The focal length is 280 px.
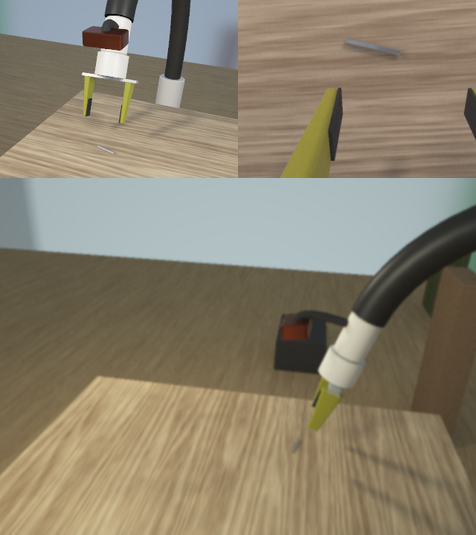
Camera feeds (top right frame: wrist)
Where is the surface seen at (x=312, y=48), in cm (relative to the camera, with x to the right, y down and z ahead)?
(-3.1, -2.9, 20.2)

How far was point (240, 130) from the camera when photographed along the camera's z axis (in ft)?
0.730

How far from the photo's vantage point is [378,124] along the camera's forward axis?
21.0cm

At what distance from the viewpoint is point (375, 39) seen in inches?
7.71

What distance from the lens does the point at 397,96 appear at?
20.4cm

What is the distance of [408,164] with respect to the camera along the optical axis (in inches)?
8.44

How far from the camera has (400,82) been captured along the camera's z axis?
20.1cm

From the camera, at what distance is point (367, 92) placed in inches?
8.08

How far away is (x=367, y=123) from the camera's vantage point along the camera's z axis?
8.29 inches

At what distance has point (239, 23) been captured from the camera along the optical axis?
8.03 inches

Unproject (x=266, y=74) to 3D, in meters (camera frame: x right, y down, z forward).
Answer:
(-0.065, -0.010, 0.211)
